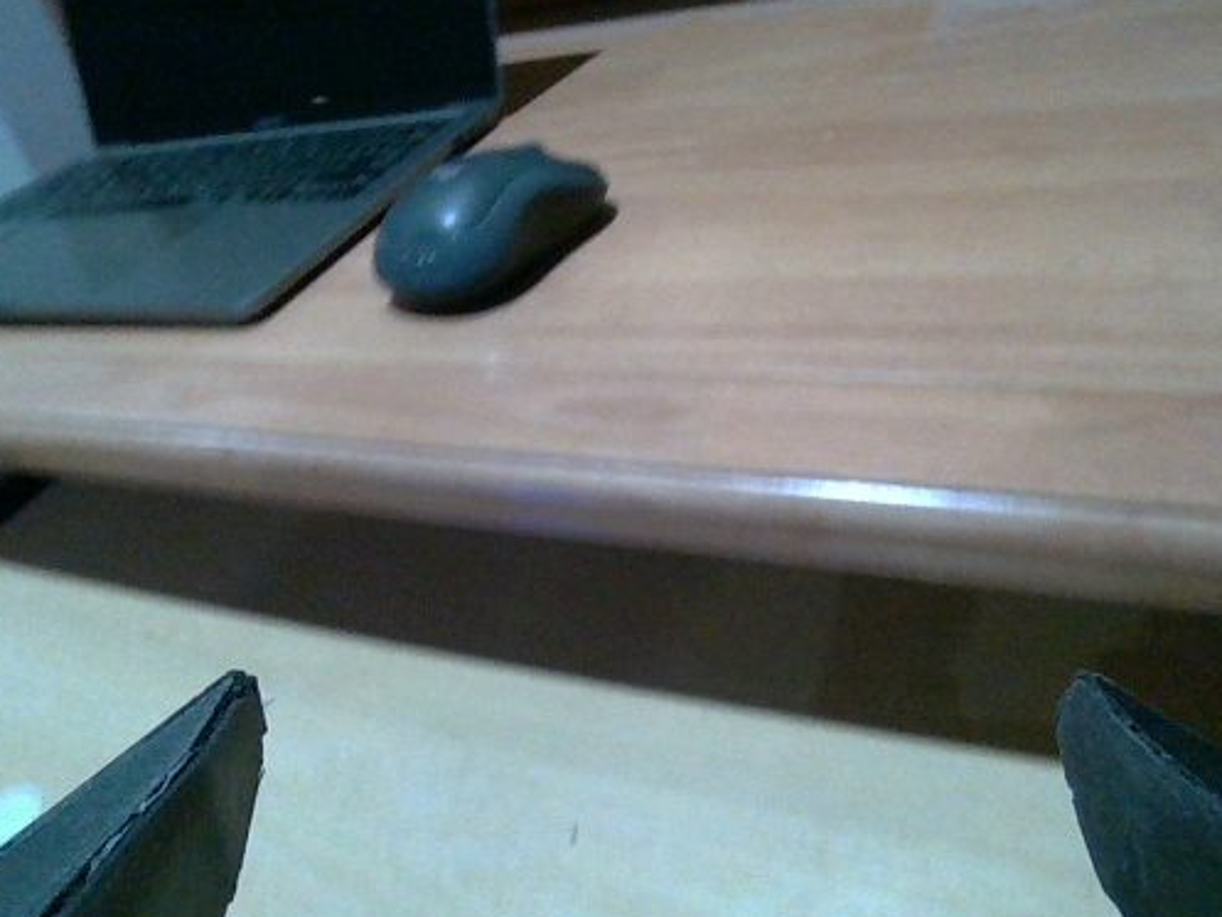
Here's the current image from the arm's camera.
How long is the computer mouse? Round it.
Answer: That's around 8cm.
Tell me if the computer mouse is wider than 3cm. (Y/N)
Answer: Y.
